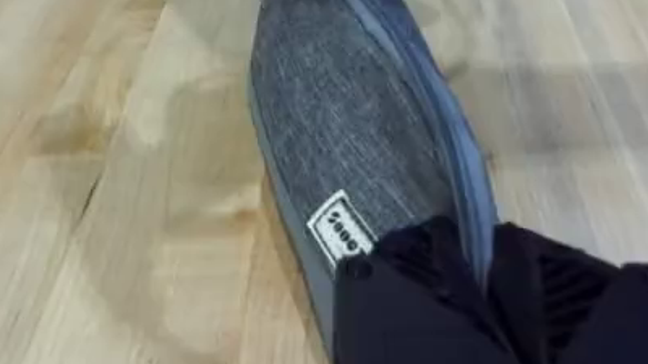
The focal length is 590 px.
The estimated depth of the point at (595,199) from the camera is 11.3 inches.
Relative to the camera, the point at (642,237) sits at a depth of 10.6 inches.
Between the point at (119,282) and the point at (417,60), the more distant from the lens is the point at (119,282).
